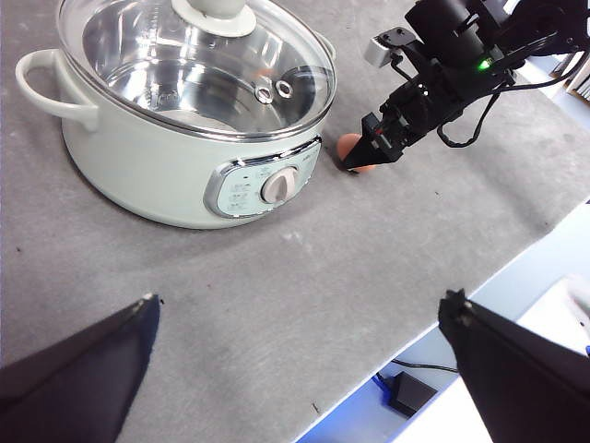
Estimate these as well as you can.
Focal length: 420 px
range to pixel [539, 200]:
65.3 cm
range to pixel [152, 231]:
40.0 cm
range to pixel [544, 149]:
75.5 cm
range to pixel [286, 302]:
40.3 cm
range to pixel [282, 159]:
34.7 cm
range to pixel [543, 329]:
48.3 cm
